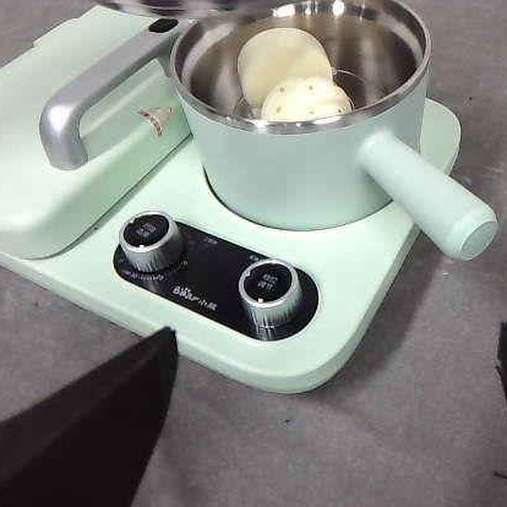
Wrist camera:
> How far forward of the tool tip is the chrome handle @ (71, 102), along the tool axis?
23.3 cm.
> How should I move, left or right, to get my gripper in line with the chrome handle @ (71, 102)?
Left.
